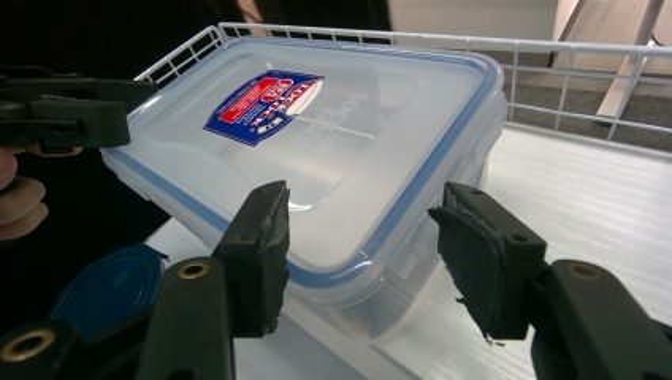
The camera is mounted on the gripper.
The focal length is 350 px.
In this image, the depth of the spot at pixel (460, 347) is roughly 305 mm.
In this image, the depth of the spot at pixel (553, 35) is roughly 1434 mm.
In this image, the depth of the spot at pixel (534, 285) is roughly 72 mm.
